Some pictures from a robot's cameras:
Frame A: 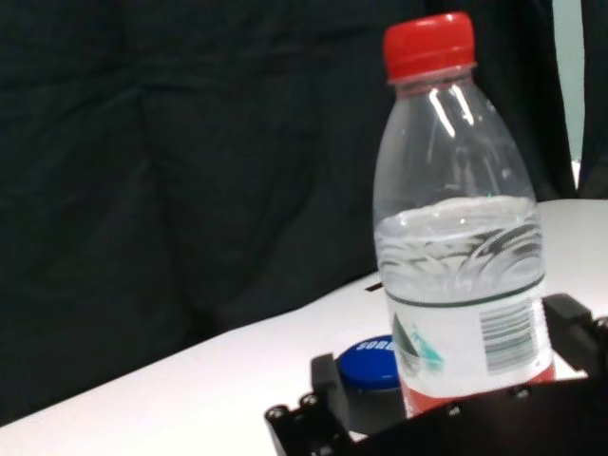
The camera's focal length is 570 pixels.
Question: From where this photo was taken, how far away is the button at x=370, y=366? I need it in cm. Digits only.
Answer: 36.9

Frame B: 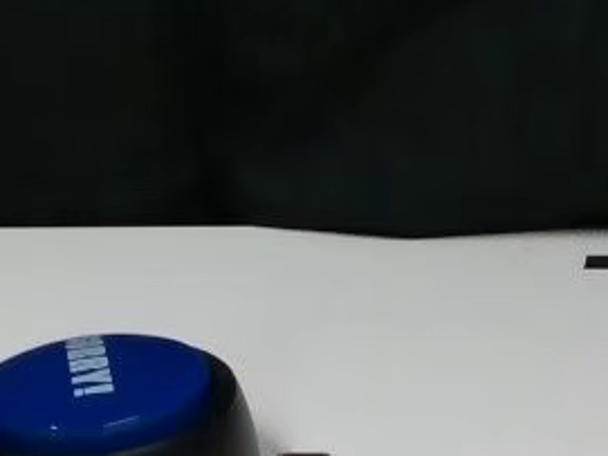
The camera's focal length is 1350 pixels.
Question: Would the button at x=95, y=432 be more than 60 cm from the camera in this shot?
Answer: no

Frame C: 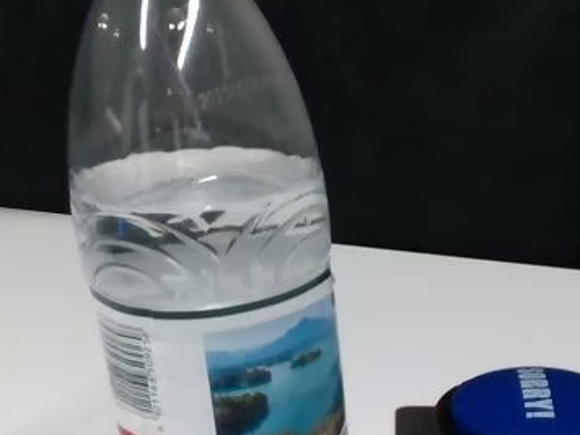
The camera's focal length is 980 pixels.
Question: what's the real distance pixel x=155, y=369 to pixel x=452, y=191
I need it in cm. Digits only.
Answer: 41.0

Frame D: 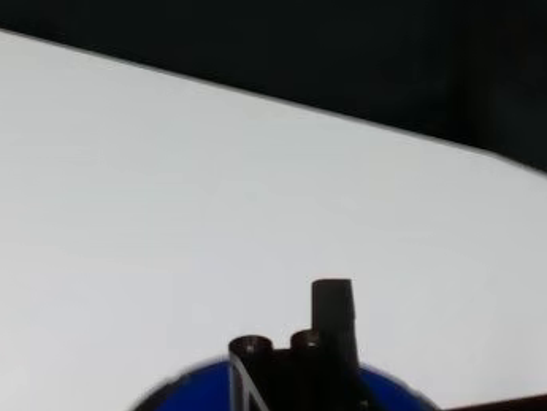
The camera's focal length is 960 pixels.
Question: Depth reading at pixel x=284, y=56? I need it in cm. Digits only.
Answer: 43.9

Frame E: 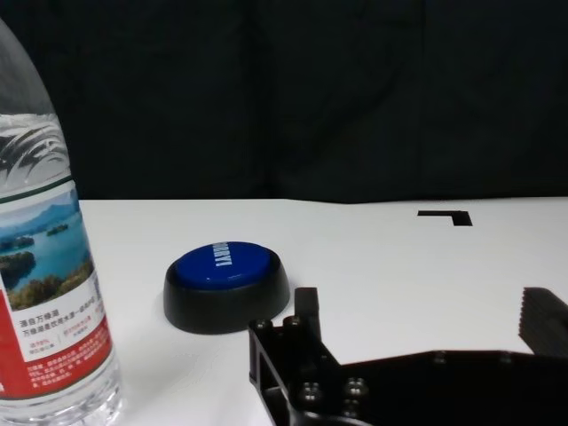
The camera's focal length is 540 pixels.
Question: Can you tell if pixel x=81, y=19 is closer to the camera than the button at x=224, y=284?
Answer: no

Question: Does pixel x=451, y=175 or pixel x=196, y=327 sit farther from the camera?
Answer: pixel x=451, y=175

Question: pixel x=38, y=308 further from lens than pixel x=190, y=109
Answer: no

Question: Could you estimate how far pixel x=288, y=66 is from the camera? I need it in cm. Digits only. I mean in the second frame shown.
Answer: 57.1

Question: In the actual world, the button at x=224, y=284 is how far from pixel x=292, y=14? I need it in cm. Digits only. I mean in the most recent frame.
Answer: 30.2

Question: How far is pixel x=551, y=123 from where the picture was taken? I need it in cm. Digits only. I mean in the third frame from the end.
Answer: 58.1

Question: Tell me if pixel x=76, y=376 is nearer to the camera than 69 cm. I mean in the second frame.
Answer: yes

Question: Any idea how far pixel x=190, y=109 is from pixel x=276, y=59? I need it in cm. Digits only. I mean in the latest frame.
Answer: 11.1

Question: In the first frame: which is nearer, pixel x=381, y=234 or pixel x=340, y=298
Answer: pixel x=381, y=234

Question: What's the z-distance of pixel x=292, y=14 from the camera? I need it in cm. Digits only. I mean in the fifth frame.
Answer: 51.9

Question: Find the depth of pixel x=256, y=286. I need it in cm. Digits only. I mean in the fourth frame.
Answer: 31.0

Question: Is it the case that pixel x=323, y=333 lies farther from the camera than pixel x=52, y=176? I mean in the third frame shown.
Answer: no

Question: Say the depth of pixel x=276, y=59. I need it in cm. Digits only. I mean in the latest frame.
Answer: 54.6

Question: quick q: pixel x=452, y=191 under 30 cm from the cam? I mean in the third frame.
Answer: no

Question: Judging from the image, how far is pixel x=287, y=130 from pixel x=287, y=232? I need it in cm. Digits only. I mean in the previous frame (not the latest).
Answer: 8.7

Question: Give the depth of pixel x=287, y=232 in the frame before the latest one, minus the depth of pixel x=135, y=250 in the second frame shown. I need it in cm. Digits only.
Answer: -23.9

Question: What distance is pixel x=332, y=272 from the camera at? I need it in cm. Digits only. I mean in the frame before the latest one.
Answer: 32.0

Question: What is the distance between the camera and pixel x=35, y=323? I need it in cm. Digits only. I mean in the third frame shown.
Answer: 58.2

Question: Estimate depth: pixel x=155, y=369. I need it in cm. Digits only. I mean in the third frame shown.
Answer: 23.9

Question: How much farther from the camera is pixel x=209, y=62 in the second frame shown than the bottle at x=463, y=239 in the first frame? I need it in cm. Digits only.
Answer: 39.3

